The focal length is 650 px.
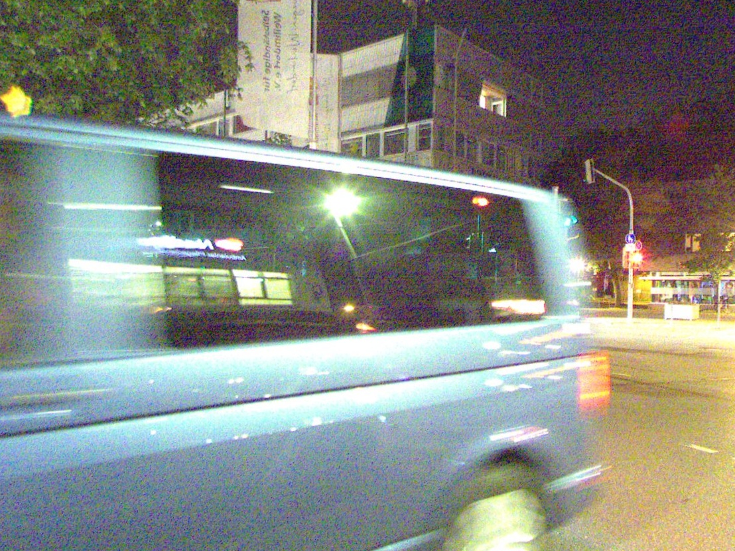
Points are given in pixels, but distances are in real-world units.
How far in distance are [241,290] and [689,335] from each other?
68.1 ft

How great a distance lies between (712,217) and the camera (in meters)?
42.1

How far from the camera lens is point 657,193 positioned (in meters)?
54.0

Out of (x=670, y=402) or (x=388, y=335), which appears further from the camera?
(x=670, y=402)

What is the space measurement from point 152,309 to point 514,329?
1519mm

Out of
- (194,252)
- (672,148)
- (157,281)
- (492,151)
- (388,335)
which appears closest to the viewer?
(194,252)

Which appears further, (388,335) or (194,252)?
(388,335)

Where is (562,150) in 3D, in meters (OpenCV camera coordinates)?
(21.26, -13.16, 71.66)

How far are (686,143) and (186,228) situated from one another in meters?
71.1

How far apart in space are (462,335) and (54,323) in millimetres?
1496

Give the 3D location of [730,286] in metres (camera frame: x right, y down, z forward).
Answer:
(28.33, 0.85, 51.22)

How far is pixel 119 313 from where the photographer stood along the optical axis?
79.7 inches

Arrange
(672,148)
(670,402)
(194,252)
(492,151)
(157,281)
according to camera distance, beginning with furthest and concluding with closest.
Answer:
(672,148)
(492,151)
(670,402)
(157,281)
(194,252)

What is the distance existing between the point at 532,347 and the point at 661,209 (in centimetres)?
5618

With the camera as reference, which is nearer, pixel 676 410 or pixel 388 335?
pixel 388 335

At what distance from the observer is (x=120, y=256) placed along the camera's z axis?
6.91ft

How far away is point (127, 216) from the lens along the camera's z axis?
229 cm

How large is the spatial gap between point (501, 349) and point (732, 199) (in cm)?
5528

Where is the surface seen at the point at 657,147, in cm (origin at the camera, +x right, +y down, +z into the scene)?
(3052, -1296, 6897)

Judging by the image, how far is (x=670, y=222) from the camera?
45.9 metres

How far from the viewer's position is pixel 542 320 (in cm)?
299

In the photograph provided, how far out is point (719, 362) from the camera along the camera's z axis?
522 inches

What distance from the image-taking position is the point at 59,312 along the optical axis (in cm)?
201
